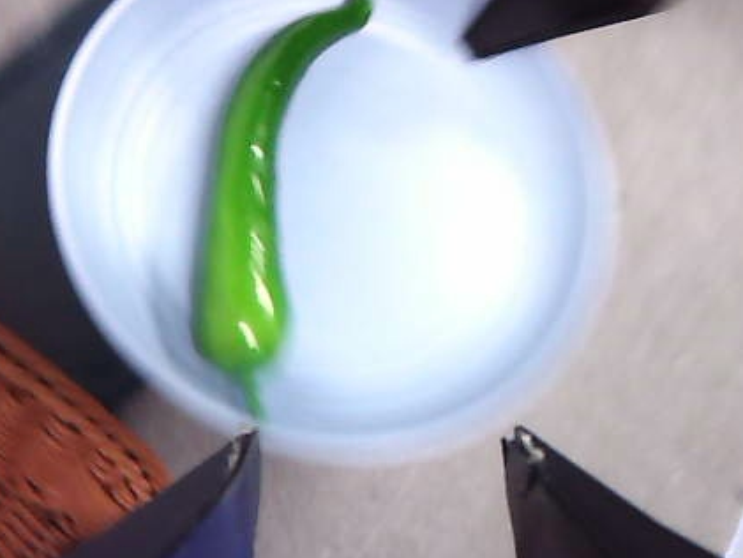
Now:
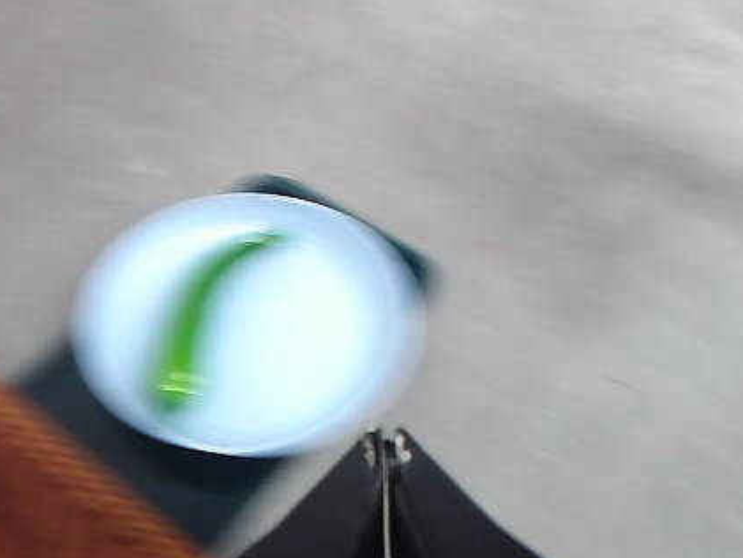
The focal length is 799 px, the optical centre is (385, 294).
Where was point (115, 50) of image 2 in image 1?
out of view
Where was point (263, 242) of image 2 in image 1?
out of view
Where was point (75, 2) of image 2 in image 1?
out of view
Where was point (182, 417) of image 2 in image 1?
hidden
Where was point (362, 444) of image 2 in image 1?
on the gripper
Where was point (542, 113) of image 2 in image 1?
out of view
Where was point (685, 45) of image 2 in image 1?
out of view
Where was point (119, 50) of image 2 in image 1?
out of view
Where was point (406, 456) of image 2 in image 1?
on the gripper
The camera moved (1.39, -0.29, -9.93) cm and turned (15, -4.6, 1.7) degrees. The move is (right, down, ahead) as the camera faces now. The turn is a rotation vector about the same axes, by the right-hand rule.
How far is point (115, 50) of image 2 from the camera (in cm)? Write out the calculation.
Match in image 1: out of view, so can't triangulate
Depth: about 68.5 cm
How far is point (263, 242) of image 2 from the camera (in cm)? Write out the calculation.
Match in image 1: out of view, so can't triangulate
Depth: about 56.5 cm
